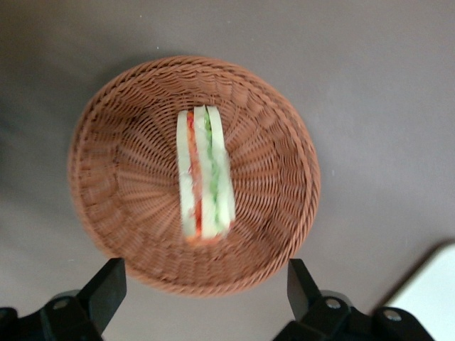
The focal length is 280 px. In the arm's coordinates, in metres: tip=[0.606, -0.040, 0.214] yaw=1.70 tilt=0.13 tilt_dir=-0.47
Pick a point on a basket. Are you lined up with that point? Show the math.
Basket: pixel (121, 177)
Where the gripper would land: (223, 200)
Error right in the picture ≈ -0.144 m
Error up in the picture ≈ -0.006 m (as if seen from straight overhead; perspective puts the point's pixel above the landing spot)
Picture right, in the arm's axes = (cos(yaw), sin(yaw)) = (cos(1.70), sin(1.70)) = (-0.129, 0.992)
Picture up, in the arm's axes = (-sin(yaw), cos(yaw)) = (-0.992, -0.129)
Move = error right × picture right + error up × picture up = -0.144 × (-0.129, 0.992) + (-0.006) × (-0.992, -0.129) = (0.025, -0.142) m
Target = tip + move = (0.606, -0.040) + (0.025, -0.142) = (0.631, -0.182) m
Length of the move = √(0.025² + (-0.142)²) = 0.144 m
Lined up (within 0.02 m)? 0.144 ≥ 0.02, so no
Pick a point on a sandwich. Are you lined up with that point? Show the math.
Sandwich: pixel (204, 174)
Where the gripper would land: (223, 200)
Error right in the picture ≈ -0.020 m
Error up in the picture ≈ 0.022 m
Picture right, in the arm's axes = (cos(yaw), sin(yaw)) = (cos(1.70), sin(1.70)) = (-0.129, 0.992)
Picture up, in the arm's axes = (-sin(yaw), cos(yaw)) = (-0.992, -0.129)
Move = error right × picture right + error up × picture up = -0.020 × (-0.129, 0.992) + 0.022 × (-0.992, -0.129) = (-0.019, -0.023) m
Target = tip + move = (0.606, -0.040) + (-0.019, -0.023) = (0.587, -0.063) m
Length of the move = √((-0.019)² + (-0.023)²) = 0.030 m
Lined up (within 0.02 m)? 0.030 ≥ 0.02, so no
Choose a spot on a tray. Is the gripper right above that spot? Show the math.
Tray: pixel (434, 283)
Where the gripper would land: (223, 200)
Error right in the picture ≈ 0.289 m
Error up in the picture ≈ -0.165 m
Picture right, in the arm's axes = (cos(yaw), sin(yaw)) = (cos(1.70), sin(1.70)) = (-0.129, 0.992)
Picture up, in the arm's axes = (-sin(yaw), cos(yaw)) = (-0.992, -0.129)
Move = error right × picture right + error up × picture up = 0.289 × (-0.129, 0.992) + (-0.165) × (-0.992, -0.129) = (0.126, 0.308) m
Target = tip + move = (0.606, -0.040) + (0.126, 0.308) = (0.732, 0.268) m
Length of the move = √(0.126² + 0.308²) = 0.333 m
Lined up (within 0.02 m)? 0.333 ≥ 0.02, so no
